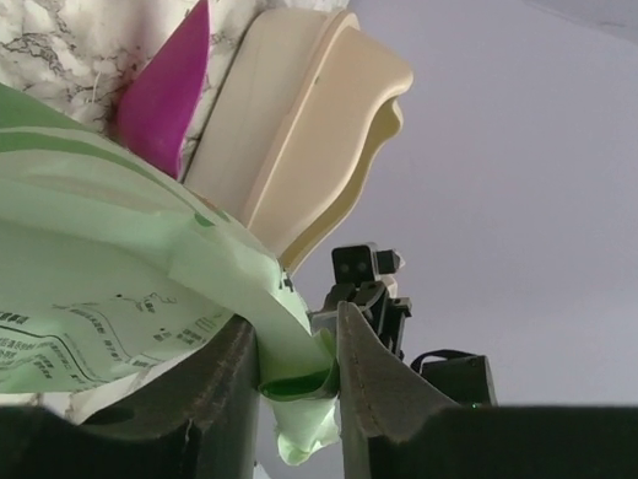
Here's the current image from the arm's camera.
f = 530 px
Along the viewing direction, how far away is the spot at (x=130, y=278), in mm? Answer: 140
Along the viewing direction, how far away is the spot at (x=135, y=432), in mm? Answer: 63
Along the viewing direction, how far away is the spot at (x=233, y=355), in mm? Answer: 101
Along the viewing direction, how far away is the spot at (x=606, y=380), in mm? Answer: 854
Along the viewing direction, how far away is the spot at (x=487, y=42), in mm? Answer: 891
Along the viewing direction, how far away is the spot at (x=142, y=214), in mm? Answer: 128
